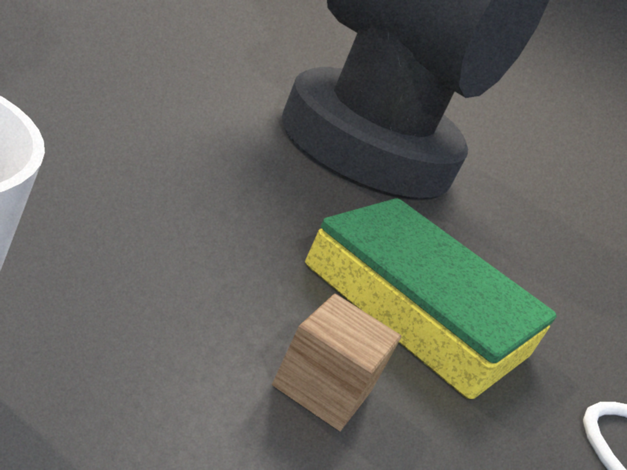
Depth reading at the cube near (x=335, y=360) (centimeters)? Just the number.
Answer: 29.6
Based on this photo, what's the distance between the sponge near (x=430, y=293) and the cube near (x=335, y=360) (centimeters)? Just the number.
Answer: 8.5
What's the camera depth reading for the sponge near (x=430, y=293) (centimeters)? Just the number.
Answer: 36.3
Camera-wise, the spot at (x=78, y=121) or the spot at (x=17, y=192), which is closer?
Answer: spot at (x=17, y=192)
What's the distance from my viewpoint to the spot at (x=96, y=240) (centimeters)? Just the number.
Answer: 35.2
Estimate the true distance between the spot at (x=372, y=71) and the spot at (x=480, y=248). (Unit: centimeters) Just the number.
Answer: 13.4
